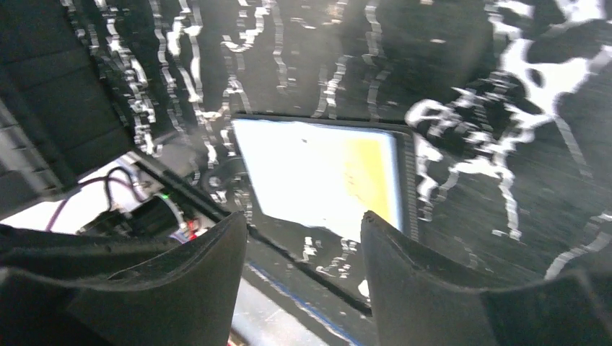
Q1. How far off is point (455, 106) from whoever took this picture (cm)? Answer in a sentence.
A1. The camera sees point (455, 106) at a depth of 15.2 centimeters.

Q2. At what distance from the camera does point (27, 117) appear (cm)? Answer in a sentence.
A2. The range from the camera to point (27, 117) is 33.0 centimeters.

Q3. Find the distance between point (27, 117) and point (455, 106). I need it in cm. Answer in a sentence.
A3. Point (27, 117) and point (455, 106) sit about 41.2 centimeters from each other.

